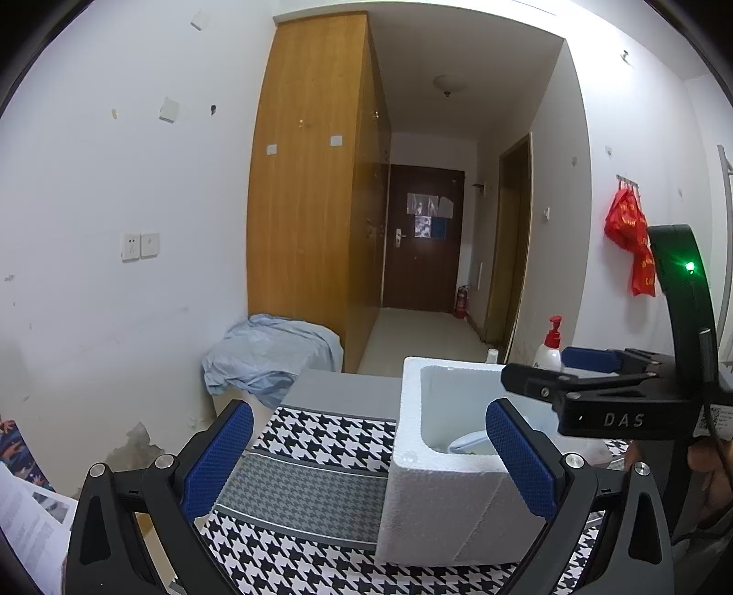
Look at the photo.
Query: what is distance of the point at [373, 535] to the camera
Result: 9.5 inches
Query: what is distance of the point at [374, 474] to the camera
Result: 13.1 inches
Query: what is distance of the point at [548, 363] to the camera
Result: 15.4 inches
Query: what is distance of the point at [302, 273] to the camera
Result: 57.2 inches
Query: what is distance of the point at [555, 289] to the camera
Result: 58.8 inches
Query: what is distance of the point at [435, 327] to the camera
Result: 131.3 inches
